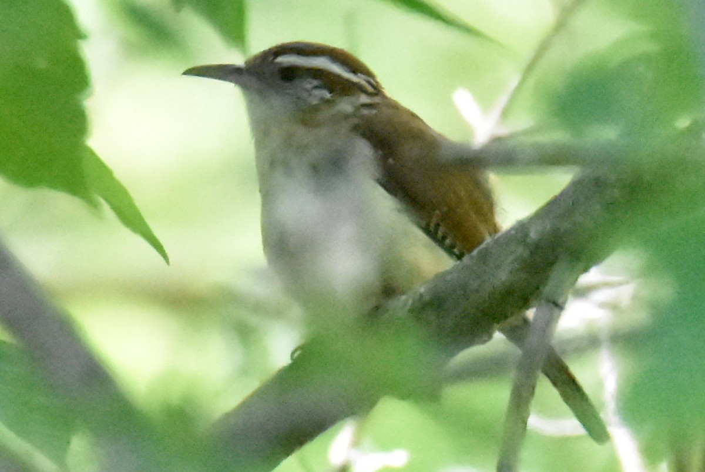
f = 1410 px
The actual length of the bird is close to 12 cm.
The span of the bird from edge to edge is 5 cm.
